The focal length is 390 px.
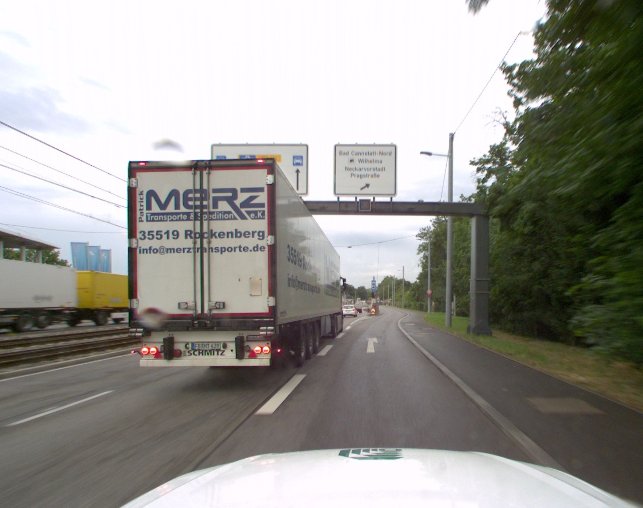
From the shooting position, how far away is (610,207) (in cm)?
882

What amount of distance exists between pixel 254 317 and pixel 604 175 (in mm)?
5239

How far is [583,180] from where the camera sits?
5.13 m

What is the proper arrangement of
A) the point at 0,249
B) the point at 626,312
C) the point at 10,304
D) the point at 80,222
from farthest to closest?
the point at 0,249 → the point at 10,304 → the point at 80,222 → the point at 626,312

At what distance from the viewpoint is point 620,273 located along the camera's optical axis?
499 centimetres

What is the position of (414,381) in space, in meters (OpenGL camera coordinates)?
(1.83, -2.43, -7.06)

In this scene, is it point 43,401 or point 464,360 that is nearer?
point 43,401

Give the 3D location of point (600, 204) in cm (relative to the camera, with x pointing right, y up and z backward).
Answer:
(661, 115, -857)

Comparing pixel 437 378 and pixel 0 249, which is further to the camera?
pixel 0 249

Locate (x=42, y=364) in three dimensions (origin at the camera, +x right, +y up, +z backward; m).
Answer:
(-6.94, -2.80, -10.35)

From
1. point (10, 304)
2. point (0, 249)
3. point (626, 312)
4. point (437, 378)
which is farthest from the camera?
point (0, 249)

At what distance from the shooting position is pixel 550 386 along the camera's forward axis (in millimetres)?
5872

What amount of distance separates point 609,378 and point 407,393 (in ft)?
12.4

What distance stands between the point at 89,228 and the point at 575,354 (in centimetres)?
1137

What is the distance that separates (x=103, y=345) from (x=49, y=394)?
740cm

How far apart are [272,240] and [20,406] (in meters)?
4.60

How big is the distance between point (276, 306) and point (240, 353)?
0.96 m

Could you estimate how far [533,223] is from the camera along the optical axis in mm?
14275

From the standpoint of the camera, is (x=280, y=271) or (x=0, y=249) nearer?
(x=280, y=271)

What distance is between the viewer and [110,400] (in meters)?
6.19

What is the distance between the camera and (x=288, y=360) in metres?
8.58

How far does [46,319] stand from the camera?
25.5 m

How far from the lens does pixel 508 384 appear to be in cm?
607
